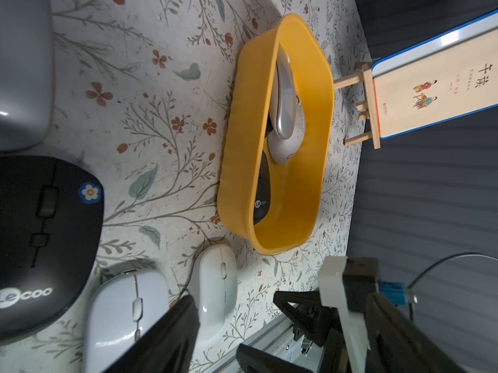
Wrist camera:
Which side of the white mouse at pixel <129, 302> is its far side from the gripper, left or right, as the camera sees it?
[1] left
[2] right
[1]
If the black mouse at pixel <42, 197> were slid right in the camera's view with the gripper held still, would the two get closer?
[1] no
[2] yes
[2]
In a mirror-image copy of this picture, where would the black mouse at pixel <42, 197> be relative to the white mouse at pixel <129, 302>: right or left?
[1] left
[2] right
[2]
